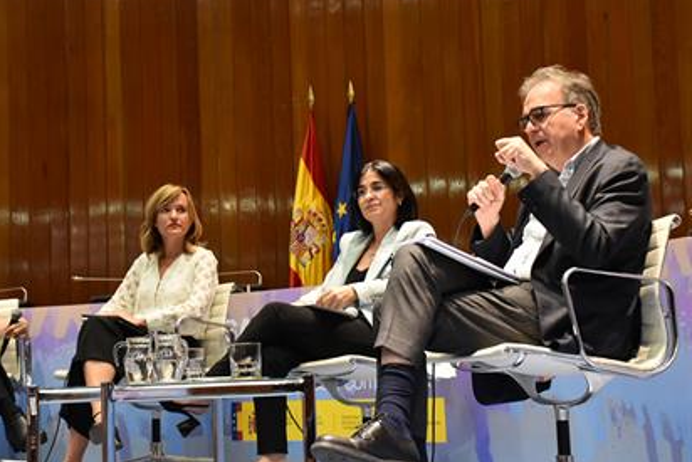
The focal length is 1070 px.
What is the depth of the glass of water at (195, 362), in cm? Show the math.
Opposite edges: (195, 347), (195, 377)
True size ≈ 8.3 cm
Size in pixels = 377 - 347 = 30 px
Distance from the camera = focal length · true size / size in pixels = 1070 · 8.3 / 30 = 296.0 cm
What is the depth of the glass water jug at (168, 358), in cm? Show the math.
Opposite edges: (170, 333), (170, 382)
True size ≈ 12.7 cm
Size in pixels = 382 - 333 = 49 px
Distance from the camera = focal length · true size / size in pixels = 1070 · 12.7 / 49 = 277.3 cm
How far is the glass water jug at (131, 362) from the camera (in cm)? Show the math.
Opposite edges: (136, 336), (136, 383)
True size ≈ 12.4 cm
Size in pixels = 383 - 336 = 47 px
Distance from the camera = focal length · true size / size in pixels = 1070 · 12.4 / 47 = 282.3 cm
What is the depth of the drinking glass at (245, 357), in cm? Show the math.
Opposite edges: (245, 342), (245, 377)
True size ≈ 9.2 cm
Size in pixels = 377 - 342 = 35 px
Distance from the camera = focal length · true size / size in pixels = 1070 · 9.2 / 35 = 281.3 cm
